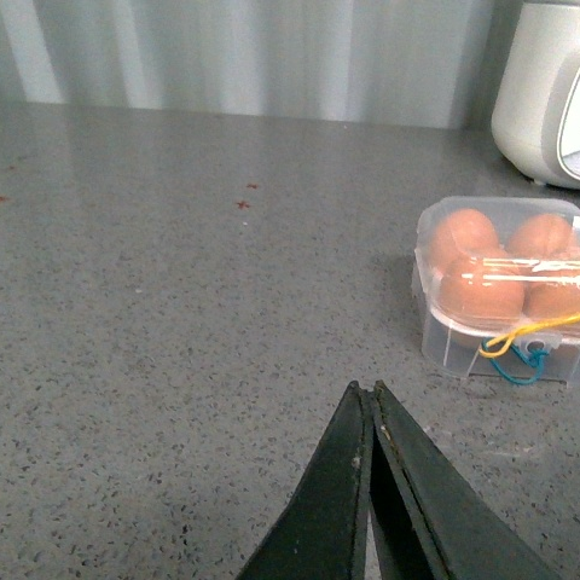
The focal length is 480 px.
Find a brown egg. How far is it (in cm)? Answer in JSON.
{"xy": [465, 232], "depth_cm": 26.8}
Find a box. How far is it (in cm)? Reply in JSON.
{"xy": [525, 272], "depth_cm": 23.4}
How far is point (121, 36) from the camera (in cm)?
66.4
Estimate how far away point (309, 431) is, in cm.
21.4
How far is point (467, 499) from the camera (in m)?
0.07
